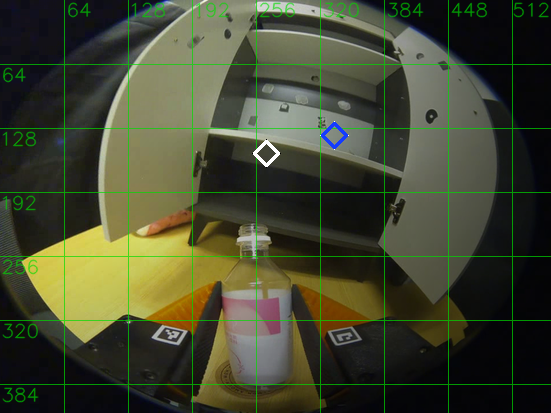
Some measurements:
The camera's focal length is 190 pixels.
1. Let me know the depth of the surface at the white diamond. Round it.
58 centimeters.
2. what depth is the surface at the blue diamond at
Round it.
56 centimeters.
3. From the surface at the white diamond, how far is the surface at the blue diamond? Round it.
25 centimeters.
